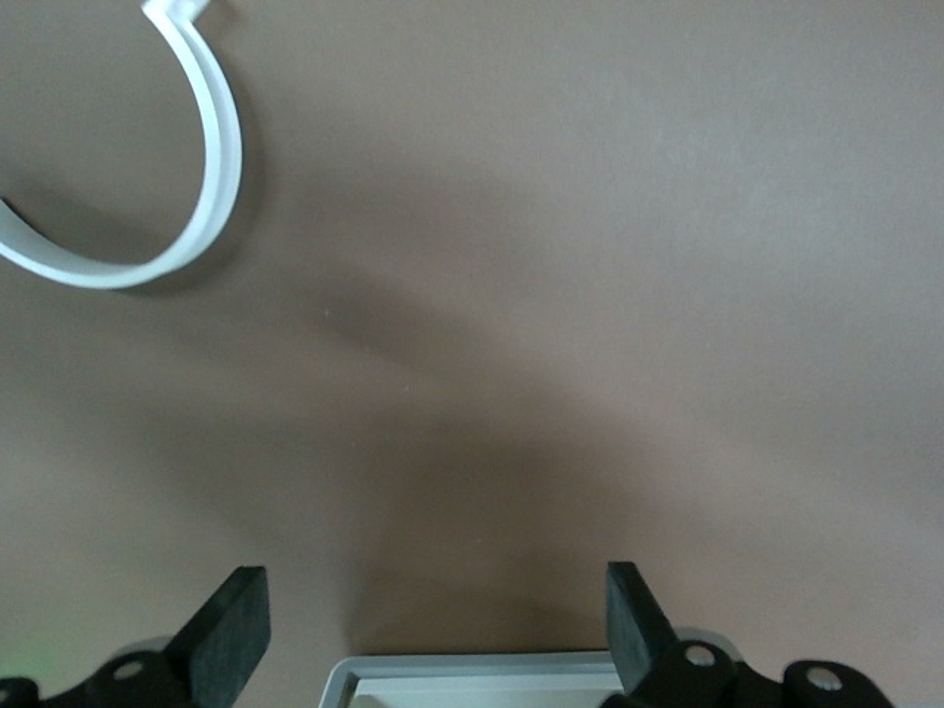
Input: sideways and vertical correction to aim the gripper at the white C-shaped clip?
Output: 23.5 centimeters left and 11.1 centimeters up
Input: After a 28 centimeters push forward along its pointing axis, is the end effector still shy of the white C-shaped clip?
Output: no
